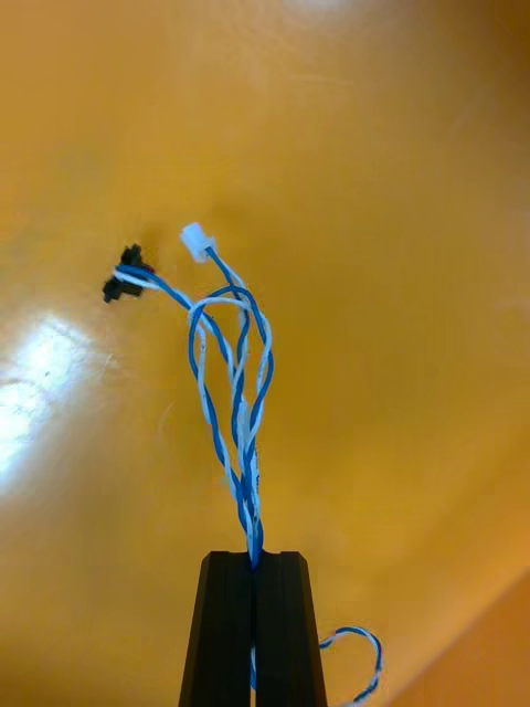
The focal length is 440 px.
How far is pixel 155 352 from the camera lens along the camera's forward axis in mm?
124

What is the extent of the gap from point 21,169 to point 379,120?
90mm

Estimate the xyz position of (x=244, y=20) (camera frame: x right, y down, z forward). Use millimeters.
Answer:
(-3, -77, 100)

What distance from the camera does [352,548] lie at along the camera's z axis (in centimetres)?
15.3

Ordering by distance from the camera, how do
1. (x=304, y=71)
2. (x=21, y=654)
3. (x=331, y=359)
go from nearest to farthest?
(x=304, y=71) < (x=331, y=359) < (x=21, y=654)

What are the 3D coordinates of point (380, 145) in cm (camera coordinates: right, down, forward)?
(3.2, -5.3, 11.1)

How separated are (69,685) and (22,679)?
1.7cm

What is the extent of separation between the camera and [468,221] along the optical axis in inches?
4.70

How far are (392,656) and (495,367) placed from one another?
0.126 meters

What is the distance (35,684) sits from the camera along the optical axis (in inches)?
6.45

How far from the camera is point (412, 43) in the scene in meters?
0.104

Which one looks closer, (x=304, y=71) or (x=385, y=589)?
(x=304, y=71)

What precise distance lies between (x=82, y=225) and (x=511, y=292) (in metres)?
0.122

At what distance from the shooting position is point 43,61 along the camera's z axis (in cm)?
9.9

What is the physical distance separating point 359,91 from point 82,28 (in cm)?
6.6

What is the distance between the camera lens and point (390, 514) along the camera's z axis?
0.491 feet

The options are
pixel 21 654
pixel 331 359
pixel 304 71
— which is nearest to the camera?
pixel 304 71

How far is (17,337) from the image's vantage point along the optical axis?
0.119 meters

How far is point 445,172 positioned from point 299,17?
0.052 metres

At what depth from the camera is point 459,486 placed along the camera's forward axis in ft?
0.487

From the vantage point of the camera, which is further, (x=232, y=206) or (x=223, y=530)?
(x=223, y=530)

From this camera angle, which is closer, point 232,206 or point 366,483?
point 232,206

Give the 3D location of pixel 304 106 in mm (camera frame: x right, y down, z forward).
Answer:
(12, -61, 107)
